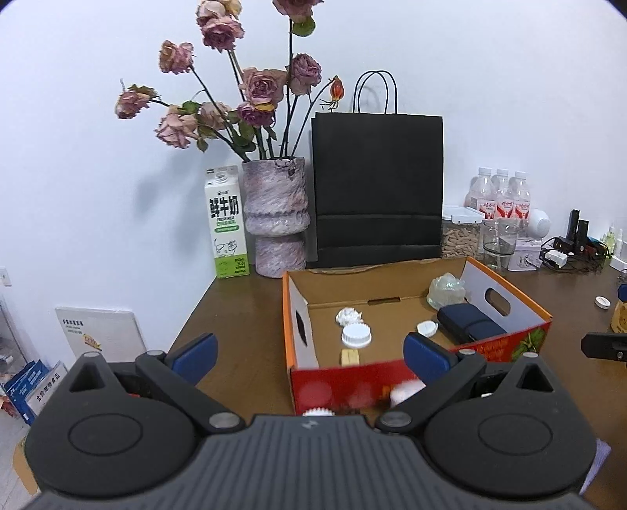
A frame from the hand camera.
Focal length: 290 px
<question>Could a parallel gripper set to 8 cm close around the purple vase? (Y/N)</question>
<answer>N</answer>
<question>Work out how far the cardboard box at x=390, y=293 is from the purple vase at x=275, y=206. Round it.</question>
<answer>26 cm</answer>
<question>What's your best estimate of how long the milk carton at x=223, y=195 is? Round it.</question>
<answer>23 cm</answer>
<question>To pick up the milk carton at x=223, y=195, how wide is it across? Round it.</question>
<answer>7 cm</answer>
